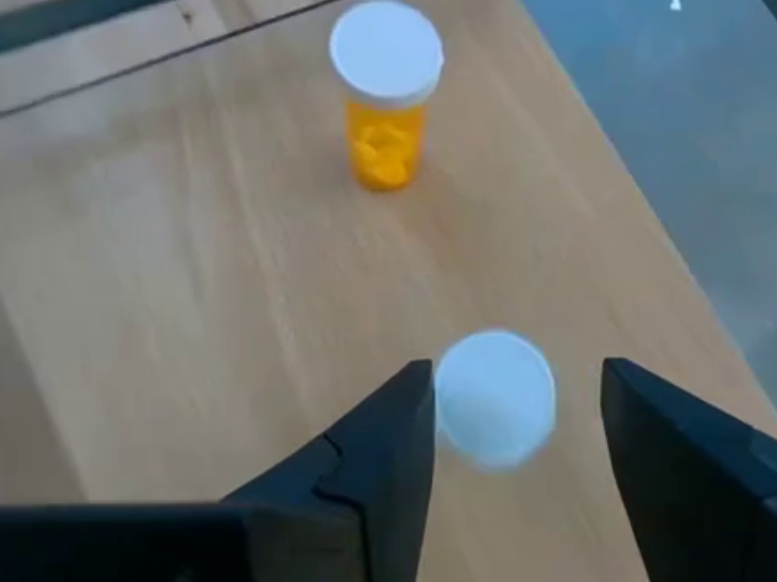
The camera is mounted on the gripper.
Does the orange bottle at pixel x=384, y=116 have a width larger than 0.99 cm? Format: JSON
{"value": true}
To get the orange bottle at pixel x=384, y=116 onto the white-capped bottle at pixel x=497, y=399, is the required image direction down or up? Format: JSON
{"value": "down"}
